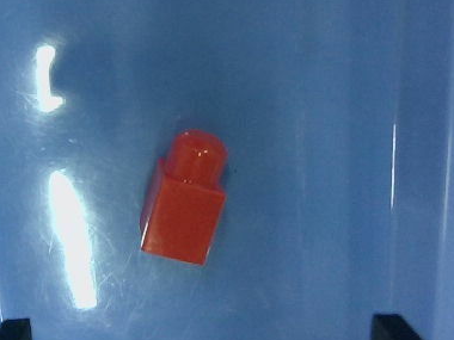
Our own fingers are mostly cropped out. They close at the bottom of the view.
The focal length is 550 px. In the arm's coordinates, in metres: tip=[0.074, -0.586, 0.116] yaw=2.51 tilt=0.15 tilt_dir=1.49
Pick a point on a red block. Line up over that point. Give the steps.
Red block: at (184, 196)
Spot straight below the gripper: (167, 208)
Gap right in the picture ≈ 0.008 m
Gap up in the picture ≈ 0.006 m
Picture right, in the arm's axes = (cos(yaw), sin(yaw)) = (cos(2.51), sin(2.51)) = (-0.807, 0.590)
Picture up, in the arm's axes = (-sin(yaw), cos(yaw)) = (-0.590, -0.807)
Move = gap right · picture right + gap up · picture up = 0.008 · (-0.807, 0.590) + 0.006 · (-0.590, -0.807) = (-0.010, 0.000) m
Goal = tip + move = (0.074, -0.586) + (-0.010, 0.000) = (0.064, -0.586) m
Length of the move = √((-0.010)² + 0.000²) = 0.010 m
Already lined up (within 0.02 m)? 0.010 < 0.02, so yes
